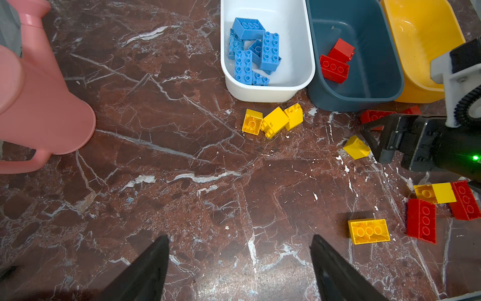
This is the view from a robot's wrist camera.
The yellow square at (252, 119): how far in front of the fingers, along the direction the hand points? In millimeters, please.
229 mm

Give the distance from the end effector fingertips to the yellow brick at (356, 148). In millimeters, please.
305 mm

Please say whether the yellow square at (252, 119) lies to the right of the robot's hand. Return a boolean.
true

